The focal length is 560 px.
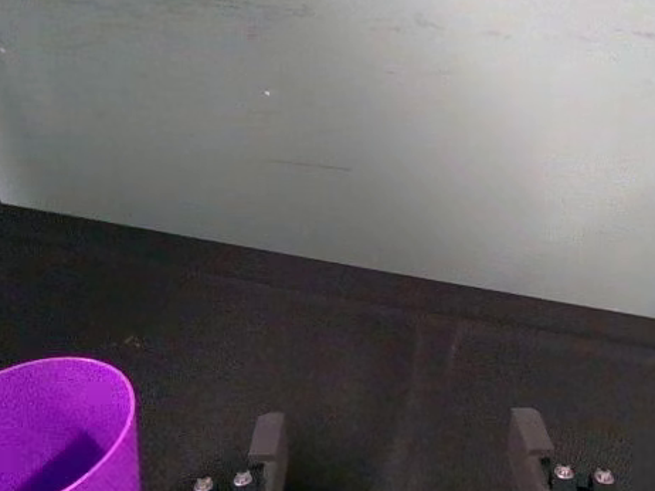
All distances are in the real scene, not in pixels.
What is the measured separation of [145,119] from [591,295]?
0.627 metres

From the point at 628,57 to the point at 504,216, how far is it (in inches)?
8.59

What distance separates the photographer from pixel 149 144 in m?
0.782

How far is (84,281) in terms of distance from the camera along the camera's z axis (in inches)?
15.40

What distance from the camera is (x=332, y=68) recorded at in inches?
25.37

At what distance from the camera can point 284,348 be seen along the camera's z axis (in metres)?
0.329

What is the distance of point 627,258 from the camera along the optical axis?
636 mm

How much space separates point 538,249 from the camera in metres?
0.667

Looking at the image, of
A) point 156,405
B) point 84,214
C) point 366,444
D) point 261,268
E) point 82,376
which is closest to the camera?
point 82,376

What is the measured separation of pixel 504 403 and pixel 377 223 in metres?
0.447

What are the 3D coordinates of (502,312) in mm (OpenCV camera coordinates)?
(112, 43, 352)

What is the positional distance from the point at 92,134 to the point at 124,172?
6.8cm

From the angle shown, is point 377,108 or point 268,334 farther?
point 377,108

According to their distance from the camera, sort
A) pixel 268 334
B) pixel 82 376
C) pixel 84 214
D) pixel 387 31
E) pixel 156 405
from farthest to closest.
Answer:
pixel 84 214 → pixel 387 31 → pixel 268 334 → pixel 156 405 → pixel 82 376

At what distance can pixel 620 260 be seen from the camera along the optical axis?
25.19 inches

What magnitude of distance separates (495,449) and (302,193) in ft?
1.681

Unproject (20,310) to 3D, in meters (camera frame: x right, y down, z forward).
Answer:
(-0.195, 0.041, 0.366)

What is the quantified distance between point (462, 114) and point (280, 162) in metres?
0.243

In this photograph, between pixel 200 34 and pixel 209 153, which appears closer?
pixel 200 34

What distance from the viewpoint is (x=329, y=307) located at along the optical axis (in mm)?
361

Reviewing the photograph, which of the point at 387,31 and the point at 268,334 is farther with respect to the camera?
the point at 387,31

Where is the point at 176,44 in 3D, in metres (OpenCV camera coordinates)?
(-0.188, -0.251, 0.697)

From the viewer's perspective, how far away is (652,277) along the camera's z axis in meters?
0.636
